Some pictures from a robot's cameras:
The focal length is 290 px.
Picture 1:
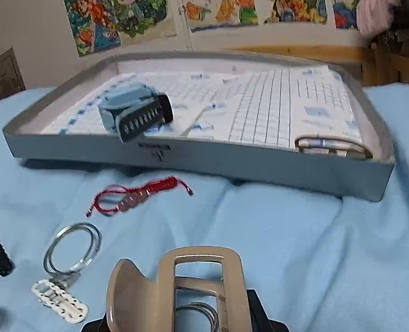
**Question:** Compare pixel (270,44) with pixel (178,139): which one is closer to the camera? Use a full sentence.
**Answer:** Comparing pixel (270,44) with pixel (178,139), the nearer to the camera is pixel (178,139).

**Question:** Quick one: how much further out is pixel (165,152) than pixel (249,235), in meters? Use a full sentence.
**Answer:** Pixel (165,152) is farther from the camera than pixel (249,235) by 0.037 metres.

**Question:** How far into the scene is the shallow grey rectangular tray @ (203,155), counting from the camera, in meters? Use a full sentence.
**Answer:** In camera coordinates, the shallow grey rectangular tray @ (203,155) has a depth of 0.189 metres.

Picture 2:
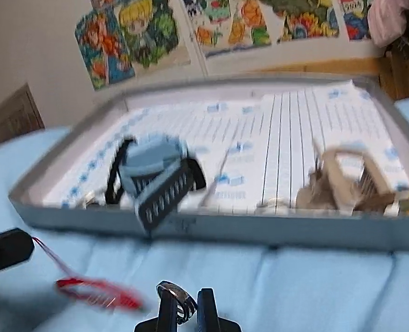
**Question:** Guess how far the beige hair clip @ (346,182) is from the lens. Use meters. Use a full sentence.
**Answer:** The estimated depth of the beige hair clip @ (346,182) from the camera is 0.153 metres.

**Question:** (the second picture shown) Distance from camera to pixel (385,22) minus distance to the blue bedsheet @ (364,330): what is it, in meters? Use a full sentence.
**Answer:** From the camera, pixel (385,22) is more distant than the blue bedsheet @ (364,330) by 0.516 metres.

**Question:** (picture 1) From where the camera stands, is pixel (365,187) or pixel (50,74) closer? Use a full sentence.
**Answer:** Of pixel (365,187) and pixel (50,74), nearest the camera position is pixel (365,187).

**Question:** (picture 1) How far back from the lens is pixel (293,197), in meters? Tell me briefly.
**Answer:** Pixel (293,197) appears at a camera distance of 0.178 metres.

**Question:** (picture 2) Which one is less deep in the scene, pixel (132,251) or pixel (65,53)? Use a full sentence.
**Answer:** Of the two, pixel (132,251) and pixel (65,53), the one nearest the camera is pixel (132,251).

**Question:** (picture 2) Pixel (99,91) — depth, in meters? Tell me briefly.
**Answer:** By my estimate, pixel (99,91) is 1.253 metres from the camera.

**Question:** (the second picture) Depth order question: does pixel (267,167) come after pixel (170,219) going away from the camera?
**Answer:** yes

